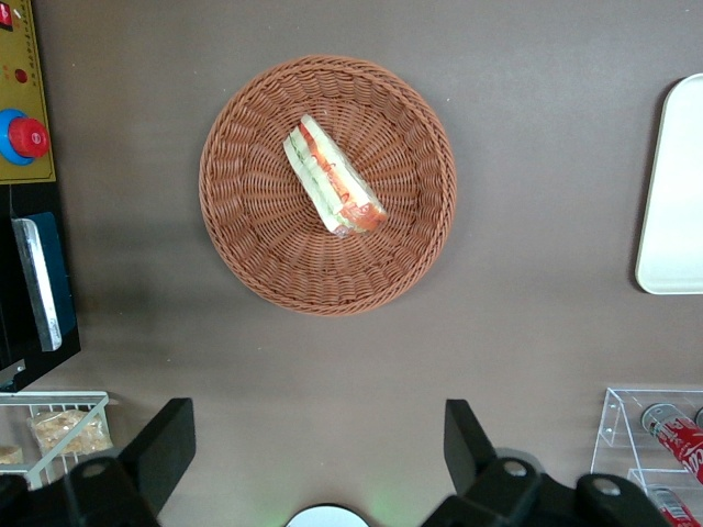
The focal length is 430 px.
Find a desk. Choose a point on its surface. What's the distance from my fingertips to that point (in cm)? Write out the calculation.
Where the fingertips would meet: pixel (322, 405), depth ≈ 16.3 cm
Desk: pixel (527, 165), depth ≈ 51.9 cm
Forward = object depth − fingertip depth = 51.9 − 16.3 = 35.6 cm
Right of the fingertips ≈ 22.4 cm
Down from the fingertips ≈ -18.0 cm
Distance = √(forward² + right² + down²) = √(35.6² + 22.4² + (-18.0)²) = 45.8 cm
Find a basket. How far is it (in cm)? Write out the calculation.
Position in the image: (264, 280)
Edge pixels: (327, 56), (327, 314)
Span in pixels = 314 − 56 = 258 px
Physical span ≈ 28.9 cm
Depth = focal length × physical span / span in pixels = 430 × 28.9 / 258 = 48.2 cm
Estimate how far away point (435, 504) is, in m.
0.667
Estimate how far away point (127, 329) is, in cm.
59.9
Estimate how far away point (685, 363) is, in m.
0.586
